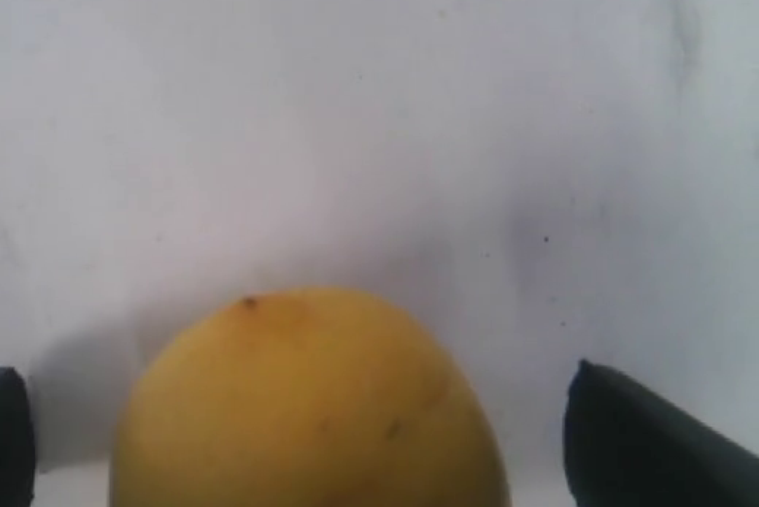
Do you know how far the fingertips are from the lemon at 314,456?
1.5 inches.
